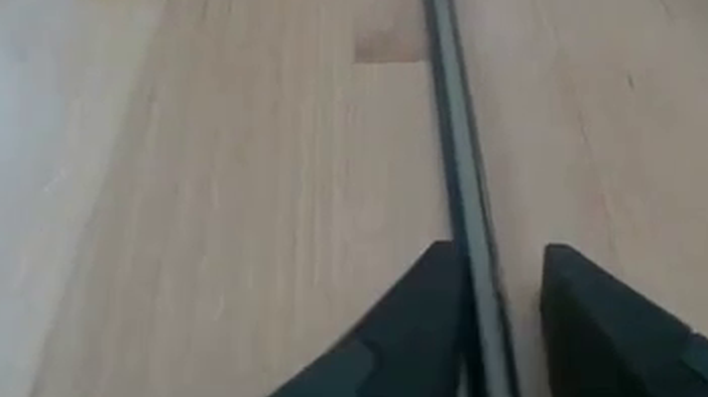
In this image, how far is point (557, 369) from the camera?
89mm

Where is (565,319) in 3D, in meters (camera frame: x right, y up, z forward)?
(0.028, -0.016, 0.084)

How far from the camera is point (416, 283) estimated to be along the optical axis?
8.6 centimetres

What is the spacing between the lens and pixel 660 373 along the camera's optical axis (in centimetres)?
6.0

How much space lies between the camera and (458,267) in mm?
92

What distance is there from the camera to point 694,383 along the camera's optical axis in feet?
0.19

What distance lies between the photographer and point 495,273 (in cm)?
9.7

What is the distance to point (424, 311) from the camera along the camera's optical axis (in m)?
0.08

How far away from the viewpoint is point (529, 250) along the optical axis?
0.10 meters
